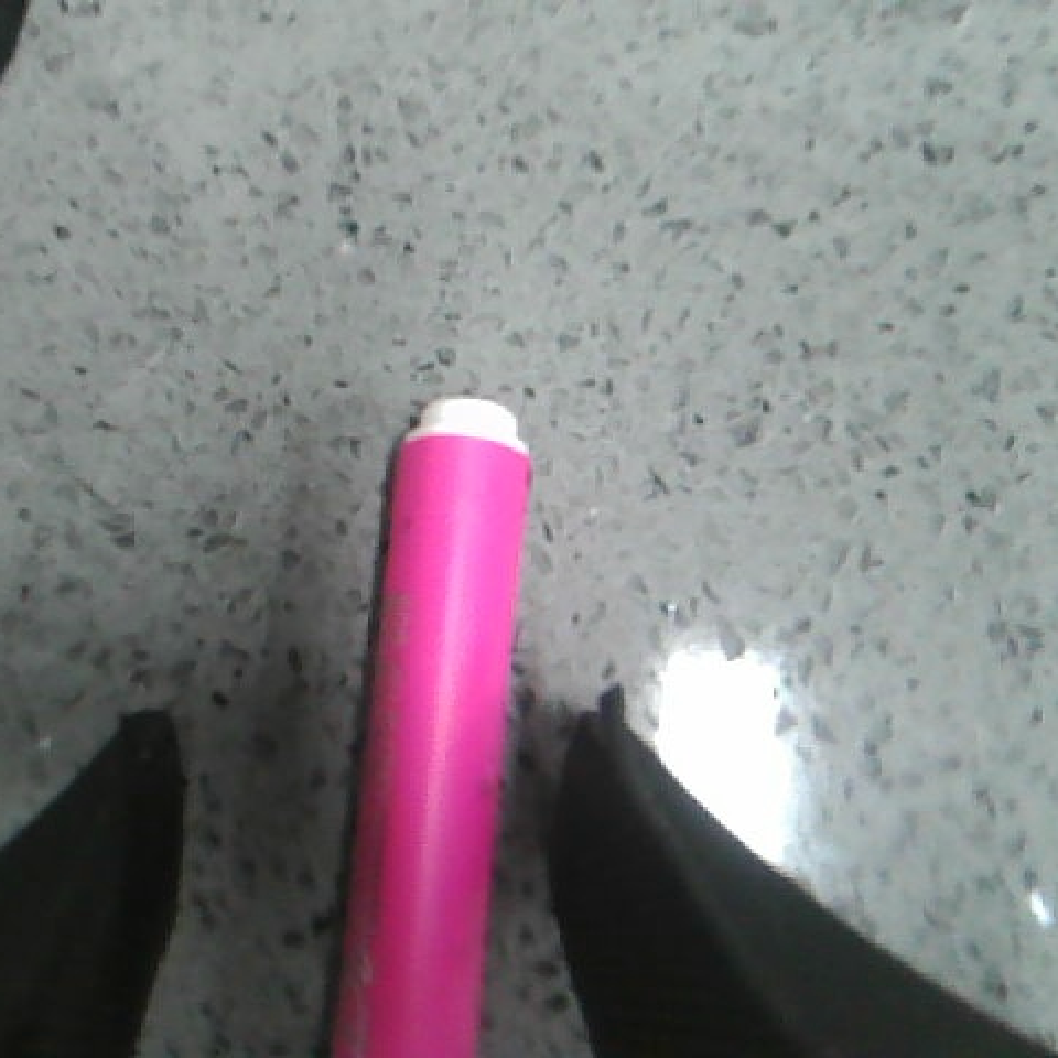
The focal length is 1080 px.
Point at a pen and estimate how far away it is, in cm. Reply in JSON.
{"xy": [441, 750], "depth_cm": 12.0}
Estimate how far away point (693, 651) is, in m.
0.133
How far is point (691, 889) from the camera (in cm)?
8.1
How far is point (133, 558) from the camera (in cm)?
14.1
